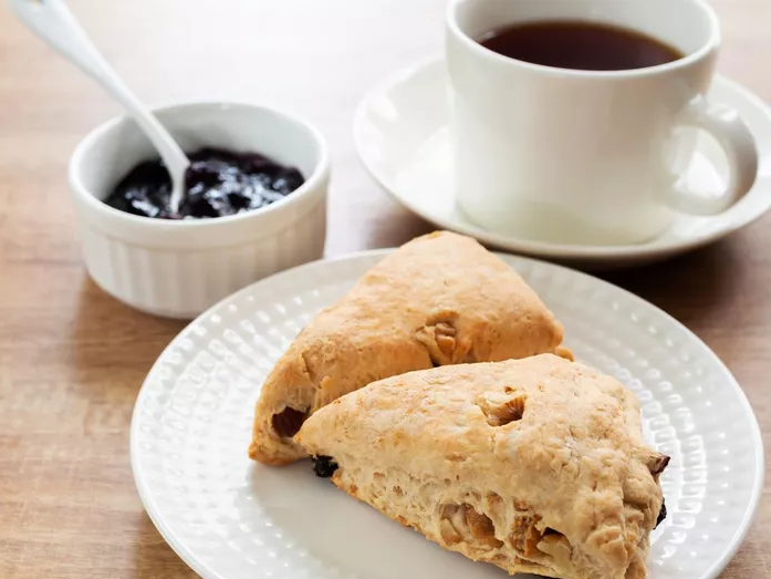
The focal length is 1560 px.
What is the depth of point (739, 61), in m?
0.74
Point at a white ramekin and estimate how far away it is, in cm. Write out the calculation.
Position in the image: (197, 244)
Opposite edges: (82, 239), (327, 177)
Apparent size = √((327 − 82)² + (239 − 177)²) = 253 px
Physical size ≈ 8.9 cm
Depth = focal length × physical size / apparent size = 1560 × 8.9 / 253 = 54.9 cm
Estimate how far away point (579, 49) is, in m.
0.58
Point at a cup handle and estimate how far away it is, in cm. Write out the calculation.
Position in the image: (735, 158)
Opposite edges: (711, 214), (726, 106)
Apparent size = √((726 − 711)² + (214 − 106)²) = 109 px
Physical size ≈ 3.7 cm
Depth = focal length × physical size / apparent size = 1560 × 3.7 / 109 = 53.0 cm
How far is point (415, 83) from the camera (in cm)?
64.8
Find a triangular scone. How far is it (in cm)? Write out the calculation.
Position in the image: (503, 465)
Opposite edges: (314, 415), (663, 512)
Apparent size = √((663 − 314)² + (512 − 415)²) = 362 px
Physical size ≈ 10.3 cm
Depth = focal length × physical size / apparent size = 1560 × 10.3 / 362 = 44.4 cm
